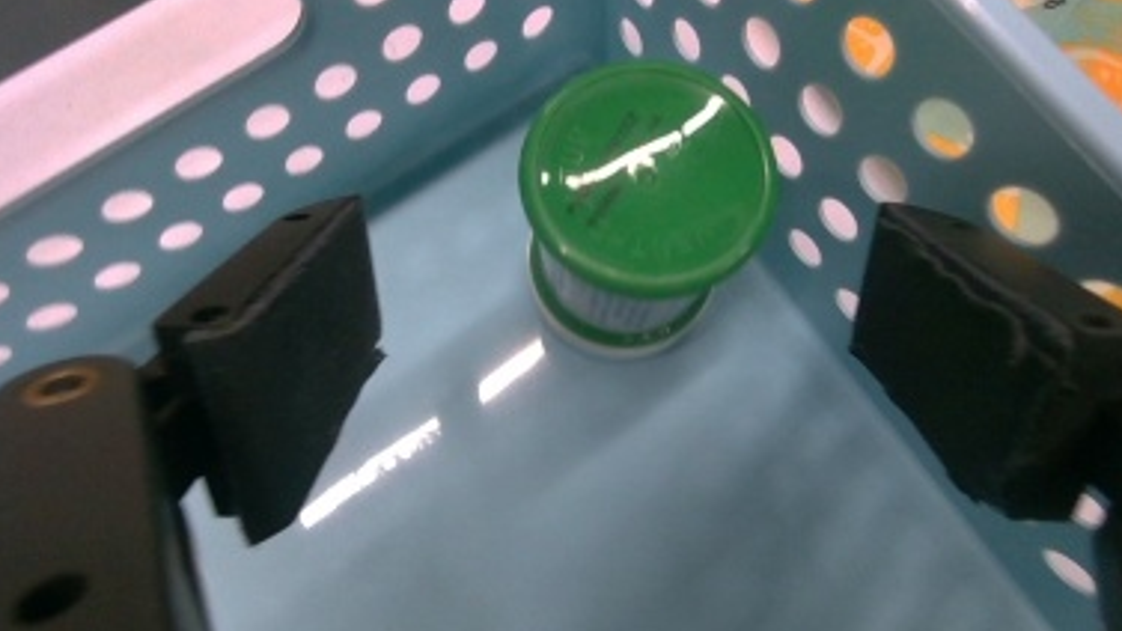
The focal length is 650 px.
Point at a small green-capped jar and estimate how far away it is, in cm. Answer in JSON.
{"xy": [644, 200], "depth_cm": 9.8}
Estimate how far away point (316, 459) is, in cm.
8.4
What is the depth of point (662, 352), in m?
0.15
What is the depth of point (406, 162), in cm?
15.6
